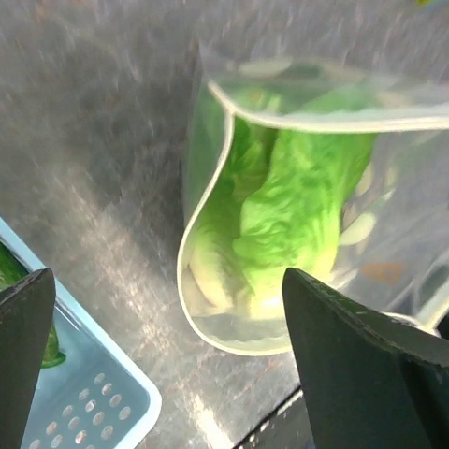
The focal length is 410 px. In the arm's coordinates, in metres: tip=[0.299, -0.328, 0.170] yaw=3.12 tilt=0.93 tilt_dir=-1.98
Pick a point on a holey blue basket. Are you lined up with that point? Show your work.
Holey blue basket: at (96, 401)
Going straight down, the gripper lands at: (72, 242)
Error right in the picture ≈ 0.005 m
Error up in the picture ≈ -0.103 m
Picture right, in the arm's axes = (cos(yaw), sin(yaw)) = (cos(3.12), sin(3.12)) = (-1.000, 0.022)
Picture up, in the arm's axes = (-sin(yaw), cos(yaw)) = (-0.022, -1.000)
Move = error right × picture right + error up × picture up = 0.005 × (-1.000, 0.022) + (-0.103) × (-0.022, -1.000) = (-0.003, 0.103) m
New position = tip + move = (0.299, -0.328) + (-0.003, 0.103) = (0.296, -0.225) m
Distance to move = √((-0.003)² + 0.103²) = 0.103 m
Lined up (within 0.02 m)? 0.103 ≥ 0.02, so no
